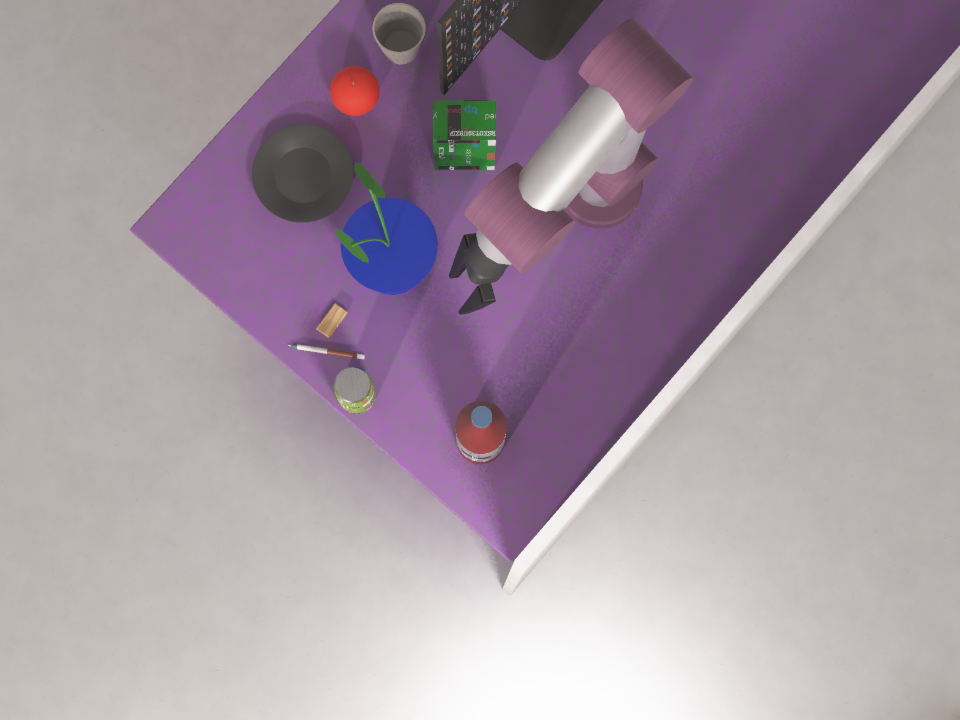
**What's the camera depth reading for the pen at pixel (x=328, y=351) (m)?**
3.14 m

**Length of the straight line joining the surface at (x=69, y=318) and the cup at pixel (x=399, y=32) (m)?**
1.08 m

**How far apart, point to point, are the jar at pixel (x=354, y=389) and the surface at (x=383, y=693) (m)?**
1.00 m

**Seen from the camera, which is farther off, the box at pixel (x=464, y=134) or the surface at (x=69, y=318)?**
the surface at (x=69, y=318)

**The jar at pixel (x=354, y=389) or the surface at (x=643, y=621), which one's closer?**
the jar at pixel (x=354, y=389)

